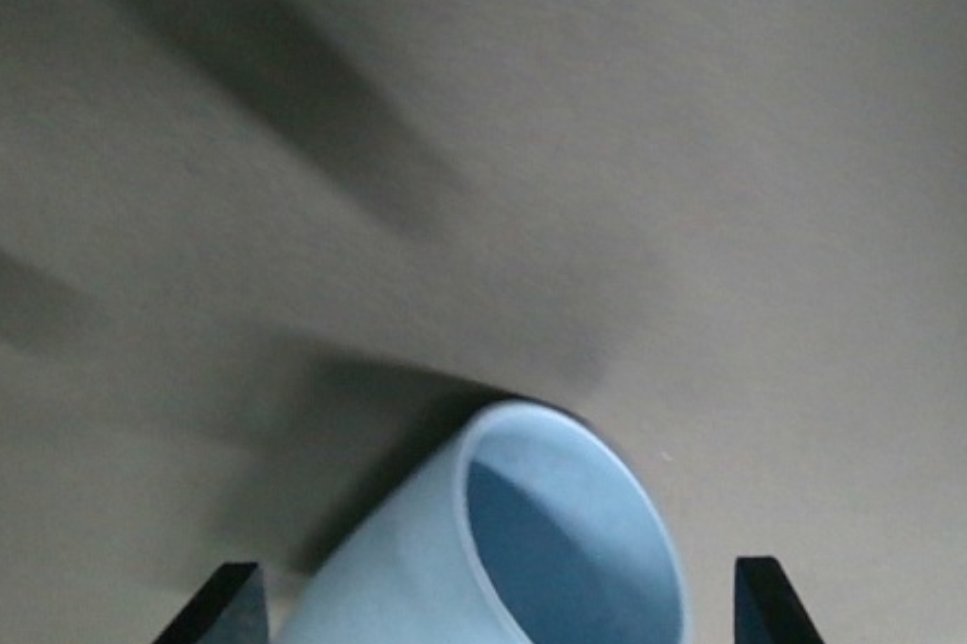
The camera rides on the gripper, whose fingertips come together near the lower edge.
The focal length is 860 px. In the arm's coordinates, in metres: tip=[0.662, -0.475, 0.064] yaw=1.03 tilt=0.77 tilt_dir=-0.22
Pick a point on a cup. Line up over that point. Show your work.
Cup: pixel (498, 611)
Going straight down, the gripper lands at: (430, 360)
Gap right in the image ≈ 0.001 m
Gap up in the image ≈ -0.013 m
Image right, in the arm's axes = (cos(yaw), sin(yaw)) = (cos(1.03), sin(1.03)) = (0.515, 0.857)
Image up, in the arm's axes = (-sin(yaw), cos(yaw)) = (-0.857, 0.515)
Move = gap right * image right + gap up * image up = 0.001 * (0.515, 0.857) + (-0.013) * (-0.857, 0.515) = (0.012, -0.006) m
New position = tip + move = (0.662, -0.475) + (0.012, -0.006) = (0.674, -0.481) m
Distance to move = sqrt(0.012^2 + (-0.006)^2) = 0.013 m
Lined up before moving (within 0.02 m)? 0.013 < 0.02, so yes
